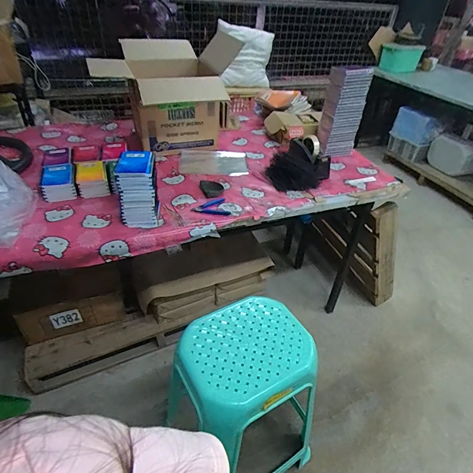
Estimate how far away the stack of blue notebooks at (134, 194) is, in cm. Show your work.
Edge pixels: (133, 151), (139, 228)
True span across the view ≈ 22.9 cm
Span in the image = √((139 - 133)² + (228 - 151)²) = 77 px
Focal length ≈ 330 px
Depth = focal length · true span / span in the image = 330 · 22.9 / 77 = 98.1 cm
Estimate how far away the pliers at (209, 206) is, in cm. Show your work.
Edge pixels: (191, 209), (231, 213)
True span across the view ≈ 13.0 cm
Span in the image = √((231 - 191)² + (213 - 209)²) = 40 px
Depth = focal length · true span / span in the image = 330 · 13.0 / 40 = 107.2 cm
